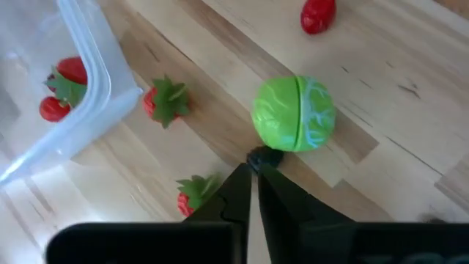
The round bright green toy cabbage width?
A: 2.0 in
B: 0.9 in
C: 0.4 in
=> A
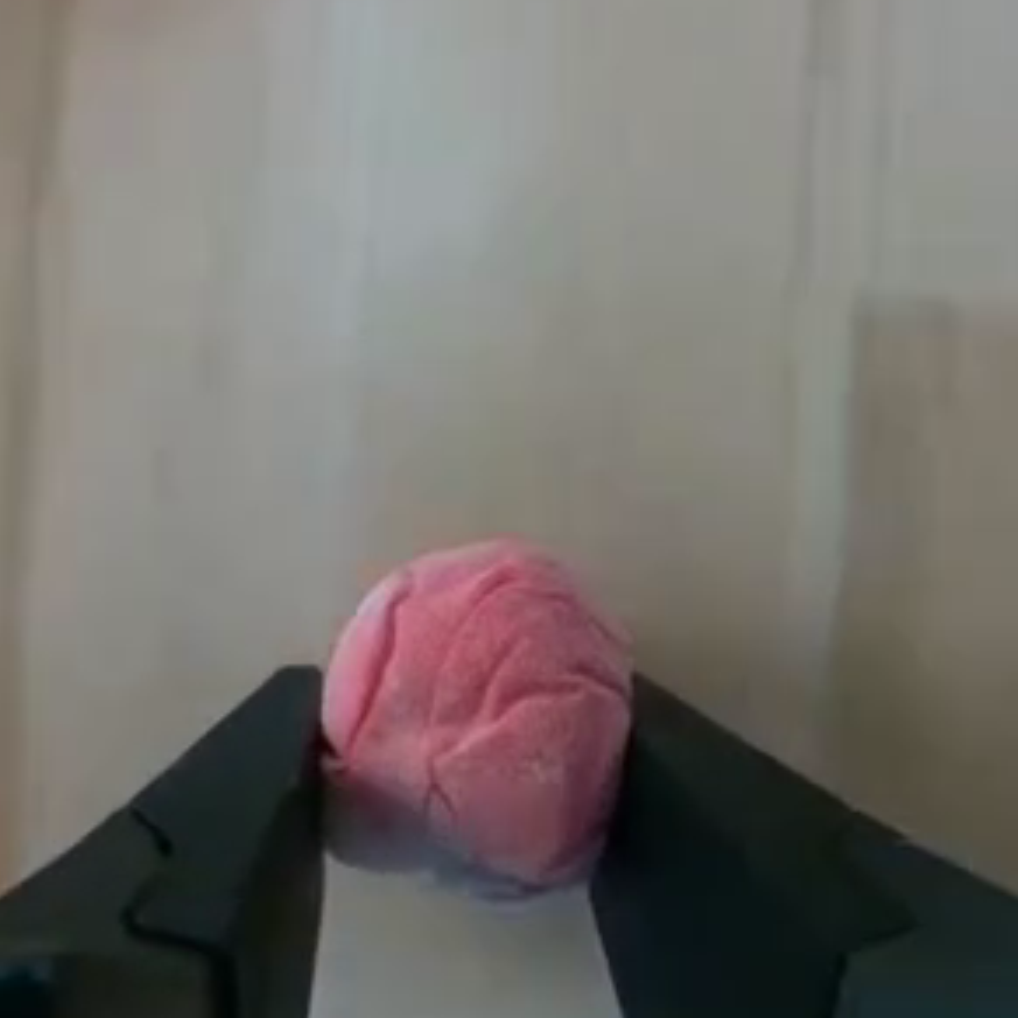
The pink berry width?
=> 1.0 in
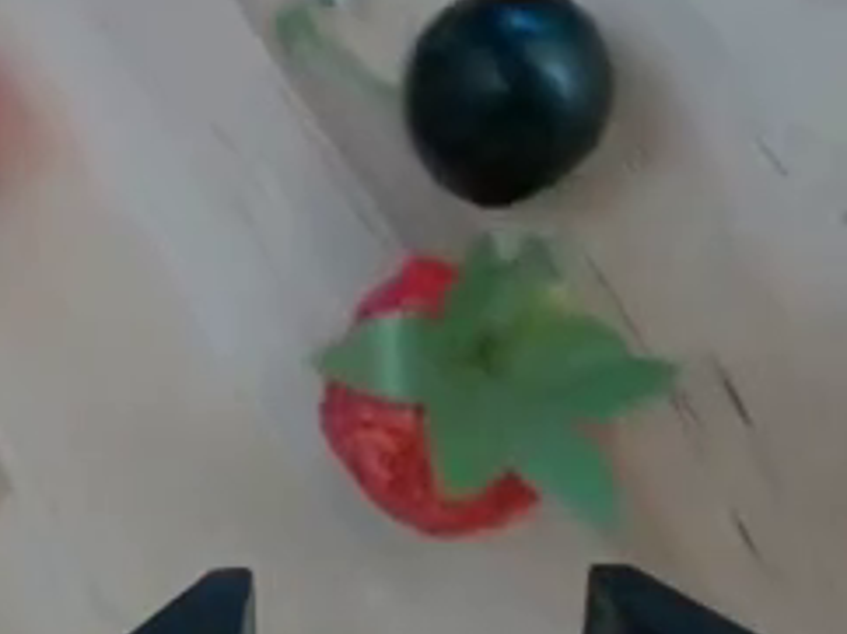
The dark berry width?
A: 1.4 in
B: 0.9 in
=> B
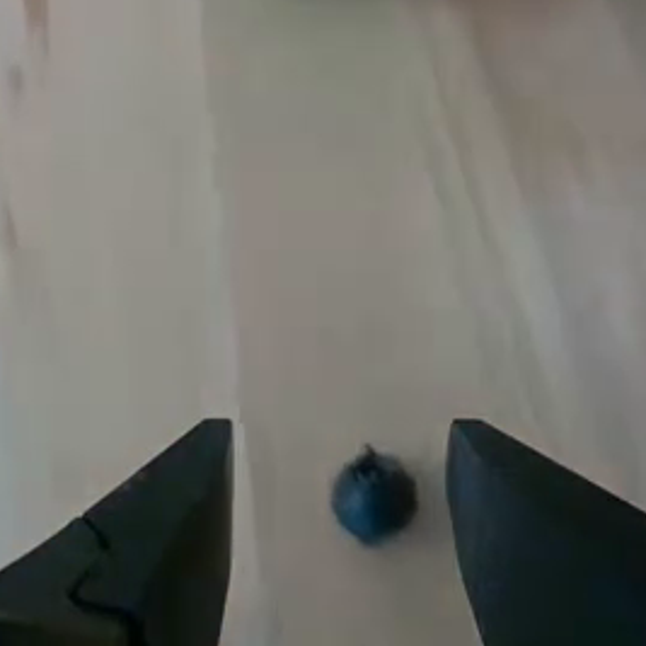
The small dark berry width?
=> 0.6 in
